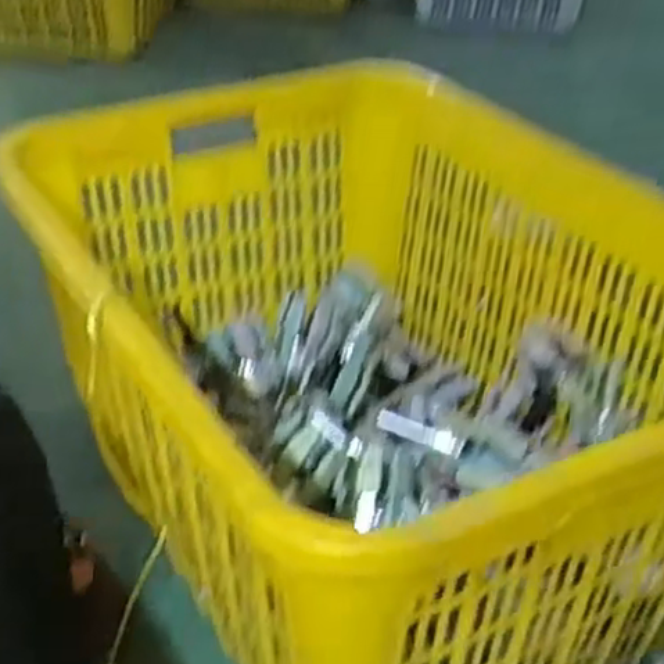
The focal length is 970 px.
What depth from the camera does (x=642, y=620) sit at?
983mm

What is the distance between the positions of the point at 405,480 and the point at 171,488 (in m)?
0.249

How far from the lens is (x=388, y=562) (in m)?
0.643

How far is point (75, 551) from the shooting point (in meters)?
1.090

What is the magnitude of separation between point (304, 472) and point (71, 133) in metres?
0.516

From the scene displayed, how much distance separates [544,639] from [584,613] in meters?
0.051

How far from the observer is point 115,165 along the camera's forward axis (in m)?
1.268

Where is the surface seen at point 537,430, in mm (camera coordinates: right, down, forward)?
(263, 127, 1242)

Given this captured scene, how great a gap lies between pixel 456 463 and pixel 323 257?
50.3cm

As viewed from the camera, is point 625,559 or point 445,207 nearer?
point 625,559

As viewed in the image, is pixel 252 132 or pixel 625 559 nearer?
pixel 625 559

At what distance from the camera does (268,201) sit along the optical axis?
1.425m

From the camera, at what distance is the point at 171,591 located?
113.0cm

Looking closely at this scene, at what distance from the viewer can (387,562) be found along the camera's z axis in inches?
25.28

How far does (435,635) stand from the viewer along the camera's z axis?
75.8 centimetres

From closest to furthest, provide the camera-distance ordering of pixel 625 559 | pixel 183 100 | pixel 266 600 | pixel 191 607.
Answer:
1. pixel 266 600
2. pixel 625 559
3. pixel 191 607
4. pixel 183 100

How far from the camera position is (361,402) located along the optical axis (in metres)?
1.299

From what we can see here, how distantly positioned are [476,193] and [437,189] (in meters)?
0.080

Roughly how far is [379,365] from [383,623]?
666 millimetres

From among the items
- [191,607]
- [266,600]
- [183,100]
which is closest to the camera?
[266,600]

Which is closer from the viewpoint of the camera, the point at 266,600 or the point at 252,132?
the point at 266,600

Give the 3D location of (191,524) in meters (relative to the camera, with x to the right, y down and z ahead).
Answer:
(-0.134, 0.184, 0.911)

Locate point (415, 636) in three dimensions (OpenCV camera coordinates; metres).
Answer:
(0.065, 0.238, 0.739)
